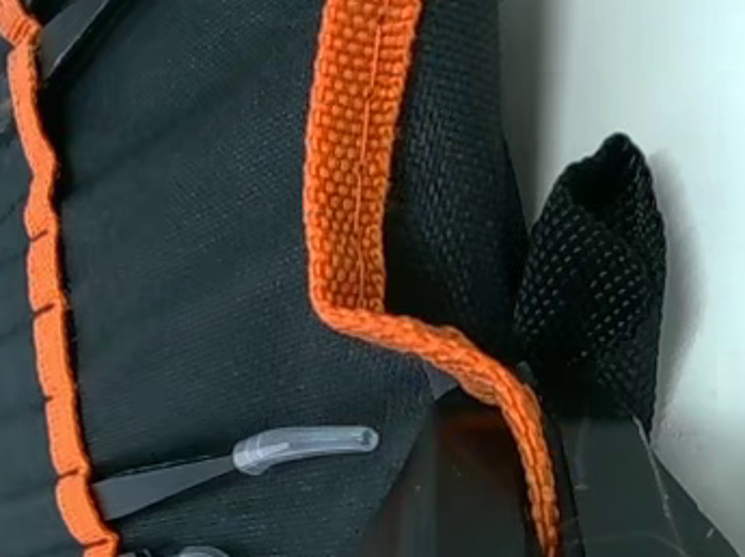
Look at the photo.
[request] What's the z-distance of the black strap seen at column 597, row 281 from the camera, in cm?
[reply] 9 centimeters
